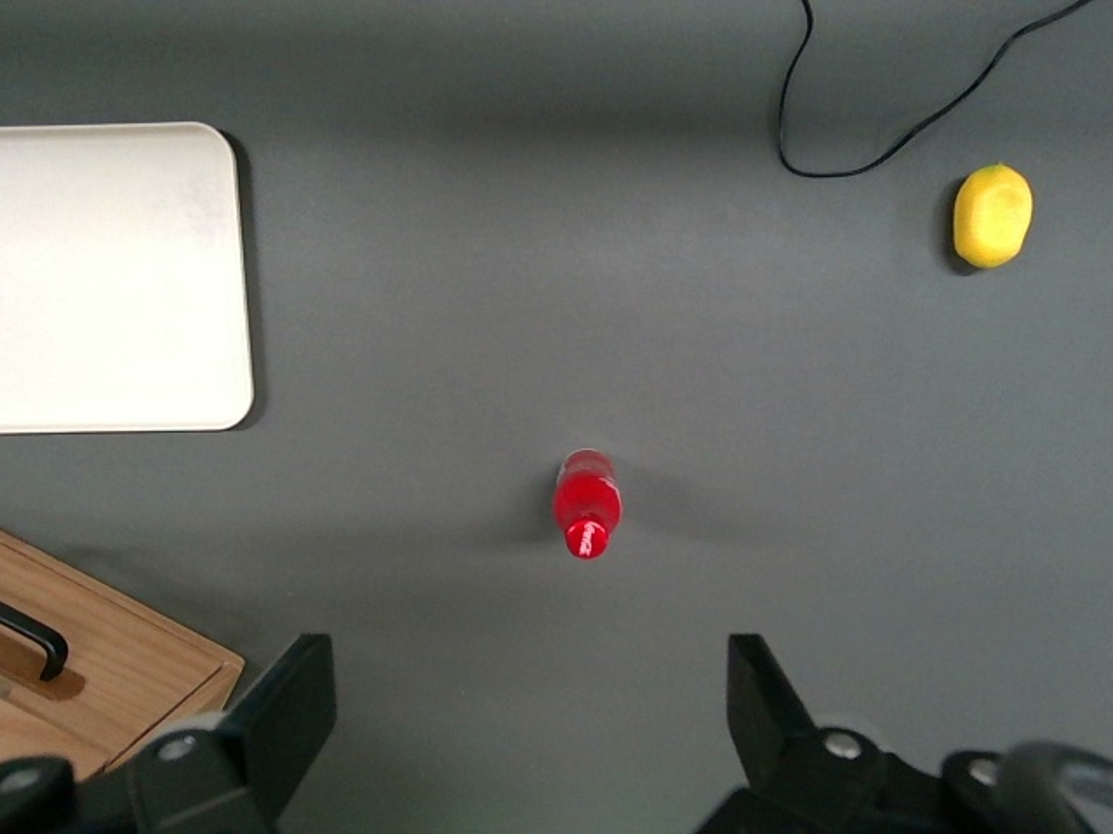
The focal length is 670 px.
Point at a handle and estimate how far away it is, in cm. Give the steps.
Position in the image: (18, 621)
Edges: (15, 608), (61, 671)
Span in pixels = √((61 − 15)² + (671 − 608)²) = 78 px
Actual span ≈ 6.0 cm
Depth = focal length × actual span ÷ span in pixels = 670 × 6.0 ÷ 78 = 51.5 cm
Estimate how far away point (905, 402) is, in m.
0.599
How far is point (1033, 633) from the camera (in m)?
0.626
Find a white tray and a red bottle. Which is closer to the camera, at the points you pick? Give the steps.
White tray: at (122, 256), depth ≈ 59.5 cm
Red bottle: at (585, 503), depth ≈ 46.4 cm
Compare the depths: 46.4 < 59.5
Closer to the camera: red bottle
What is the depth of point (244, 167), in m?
0.583
